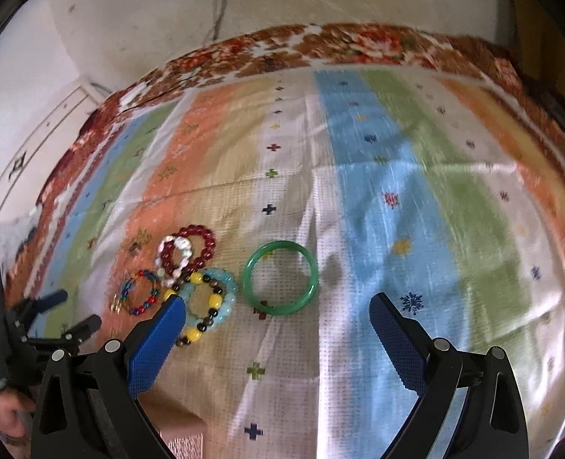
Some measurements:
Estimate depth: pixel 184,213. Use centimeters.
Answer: 29.6 centimeters.
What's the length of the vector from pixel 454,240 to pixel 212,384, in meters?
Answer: 0.281 meters.
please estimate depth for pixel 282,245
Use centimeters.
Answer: 23.3 centimeters.
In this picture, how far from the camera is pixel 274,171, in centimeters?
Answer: 30.1 centimeters.
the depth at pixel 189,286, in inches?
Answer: 9.1 inches.
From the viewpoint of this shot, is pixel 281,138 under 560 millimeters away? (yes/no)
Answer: Yes.
